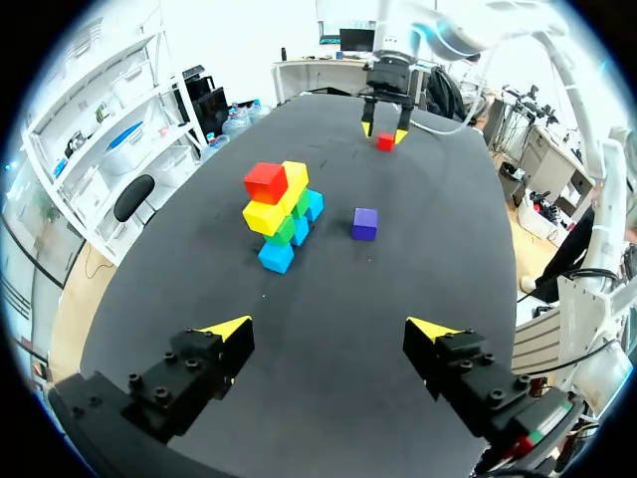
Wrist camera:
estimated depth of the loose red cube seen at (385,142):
39.1 cm.
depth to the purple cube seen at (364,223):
25.9 cm.
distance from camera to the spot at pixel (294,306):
23.4 cm.
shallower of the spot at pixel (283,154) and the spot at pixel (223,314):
The spot at pixel (223,314).
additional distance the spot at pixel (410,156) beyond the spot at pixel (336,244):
11.7 cm.
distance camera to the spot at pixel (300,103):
61.7 cm.
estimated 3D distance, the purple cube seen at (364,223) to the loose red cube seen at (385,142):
24.0 cm.
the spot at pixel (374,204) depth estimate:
31.8 cm.
